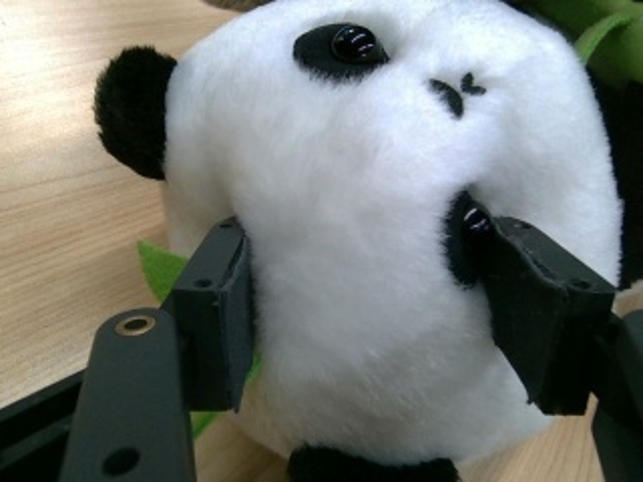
[request] Where along the depth axis is pixel (424,209), counting from the camera, in meters?
[reply] 0.090
[request] Distance of pixel (234,181) from camera < 0.06 meters? Answer yes or no.
[reply] no
[request] Along the viewing direction, how far away is pixel (553,139), in meters?
[reply] 0.098
[request] Now determine: pixel (338,372) or pixel (145,298), which is farther from the camera?
[reply] pixel (145,298)
[request] Who's closer to the camera, pixel (420,264) or pixel (613,414)?
[reply] pixel (613,414)
[request] Say how far pixel (338,372) is from pixel (234,181). Give it in meters.
[reply] 0.050
